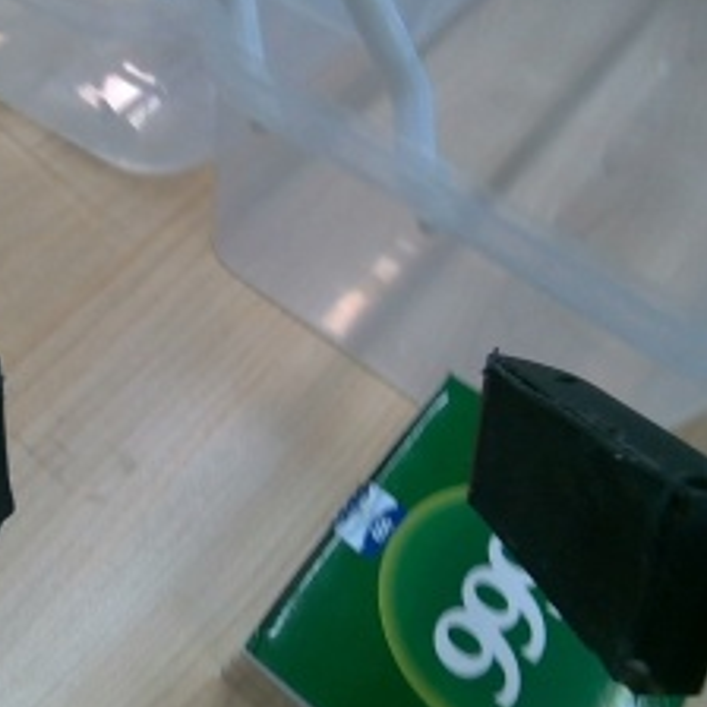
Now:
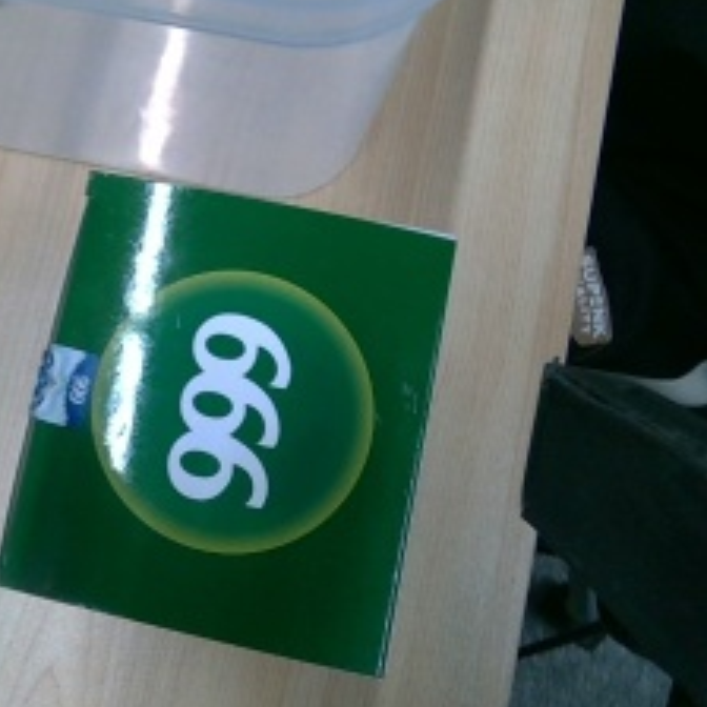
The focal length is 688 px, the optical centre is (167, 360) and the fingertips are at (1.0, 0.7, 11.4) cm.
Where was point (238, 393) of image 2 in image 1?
[517, 600]
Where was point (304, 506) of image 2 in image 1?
out of view
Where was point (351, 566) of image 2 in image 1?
out of view
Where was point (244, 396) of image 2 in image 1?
[521, 604]
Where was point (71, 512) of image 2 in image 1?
[334, 622]
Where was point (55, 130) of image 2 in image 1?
[355, 329]
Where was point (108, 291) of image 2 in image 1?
[433, 464]
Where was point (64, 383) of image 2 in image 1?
[371, 517]
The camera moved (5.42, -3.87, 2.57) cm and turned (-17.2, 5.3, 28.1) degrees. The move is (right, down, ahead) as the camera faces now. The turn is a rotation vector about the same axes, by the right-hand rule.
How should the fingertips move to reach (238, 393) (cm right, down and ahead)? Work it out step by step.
In image 1: (517, 600)
Lens distortion: small
With the camera's turn undone = (517, 600) rotated by (17.2, -5.3, -28.1) degrees = (454, 224)
Disparity in x = 454 - 238 = 216 px
Pixels from centre = 454 - 167 = 287 px
Depth = (focal length * move right - pixels from centre * move ahead) / disparity = (688 * 5.42 - 287 * 2.57) / 216 = (3728.96 - 737.59) / 216 = 2991.37 / 216 = 13.8 cm
Right of the camera = (x - centre x) * depth / focal length = (238 - 167) * 13.8 / 688 = 1.4 cm
Down from the camera = (y - centre y) * depth / focal length = (393 - 360) * 13.8 / 688 = 0.7 cm
From the fingertips = (right, down, depth) - fingertips = (1.4, 0.7, 13.8) - (1.0, 0.7, 11.4) = (0.4, 0.0, 2.4) cm
Between the fingers? no
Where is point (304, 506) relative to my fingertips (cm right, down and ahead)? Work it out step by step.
In image 1: out of view, so can't triangulate
Depth ≈ 13.2 cm
Right of the camera = (x - centre x) * depth / focal length = (304 - 167) * 13.2 / 688 = 2.6 cm
Down from the camera = (y - centre y) * depth / focal length = (506 - 360) * 13.2 / 688 = 2.8 cm
From the fingertips = (right, down, depth) - fingertips = (2.6, 2.8, 13.2) - (1.0, 0.7, 11.4) = (1.6, 2.1, 1.8) cm
Between the fingers? no
